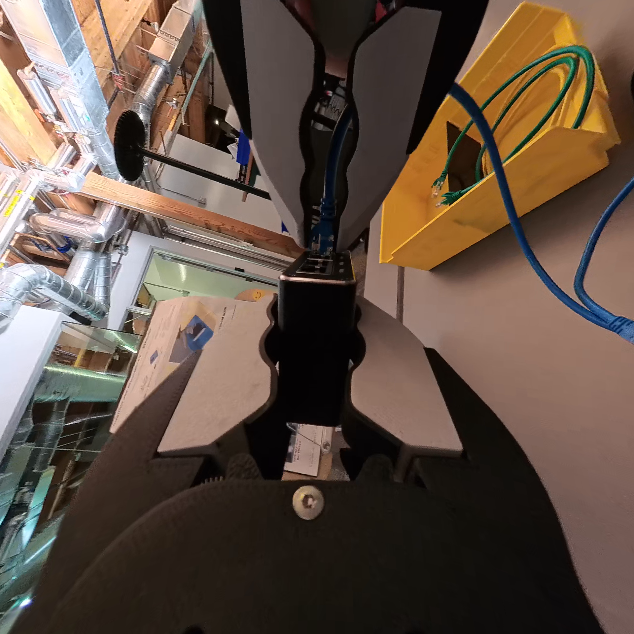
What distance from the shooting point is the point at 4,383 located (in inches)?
79.54

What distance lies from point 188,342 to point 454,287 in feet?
1.621

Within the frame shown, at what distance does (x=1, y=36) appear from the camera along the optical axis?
2300mm

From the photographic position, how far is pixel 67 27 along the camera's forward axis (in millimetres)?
1896

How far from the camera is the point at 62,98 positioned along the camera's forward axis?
2.019 meters

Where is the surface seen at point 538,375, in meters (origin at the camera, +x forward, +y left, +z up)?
(0.297, -0.247, -0.066)

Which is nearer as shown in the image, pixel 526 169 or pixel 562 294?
pixel 562 294

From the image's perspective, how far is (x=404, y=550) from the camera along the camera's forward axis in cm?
4.4

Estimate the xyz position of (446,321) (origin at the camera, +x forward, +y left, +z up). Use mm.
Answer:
(443, -217, -7)

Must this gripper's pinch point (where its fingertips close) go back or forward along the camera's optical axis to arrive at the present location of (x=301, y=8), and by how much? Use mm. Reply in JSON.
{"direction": "back", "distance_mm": 41}

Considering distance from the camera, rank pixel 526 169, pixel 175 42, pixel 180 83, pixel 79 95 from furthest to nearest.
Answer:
pixel 180 83 → pixel 175 42 → pixel 79 95 → pixel 526 169

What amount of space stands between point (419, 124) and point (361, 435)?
0.116m

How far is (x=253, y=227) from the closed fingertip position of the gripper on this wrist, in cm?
322.5

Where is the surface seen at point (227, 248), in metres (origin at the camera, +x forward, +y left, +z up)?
(4.851, 1.629, 1.256)

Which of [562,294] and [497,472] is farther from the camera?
[562,294]

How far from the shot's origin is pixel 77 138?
2314 millimetres

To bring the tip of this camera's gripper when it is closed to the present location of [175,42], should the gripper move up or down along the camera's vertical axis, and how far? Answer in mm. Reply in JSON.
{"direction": "up", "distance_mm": 3887}

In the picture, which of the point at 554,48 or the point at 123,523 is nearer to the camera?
the point at 123,523

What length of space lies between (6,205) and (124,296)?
1.529 metres

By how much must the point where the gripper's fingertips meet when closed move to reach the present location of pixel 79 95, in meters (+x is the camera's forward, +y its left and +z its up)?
(2.020, 1.929, 1.792)

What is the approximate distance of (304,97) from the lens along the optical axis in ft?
0.337

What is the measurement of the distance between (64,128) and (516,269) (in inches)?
141.27

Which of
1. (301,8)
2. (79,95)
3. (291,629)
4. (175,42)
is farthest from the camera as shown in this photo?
(175,42)

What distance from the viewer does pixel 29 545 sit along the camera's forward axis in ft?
10.865

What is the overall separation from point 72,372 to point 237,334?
4672mm

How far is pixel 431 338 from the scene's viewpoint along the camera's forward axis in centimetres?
46.5

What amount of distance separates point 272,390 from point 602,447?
0.324 m
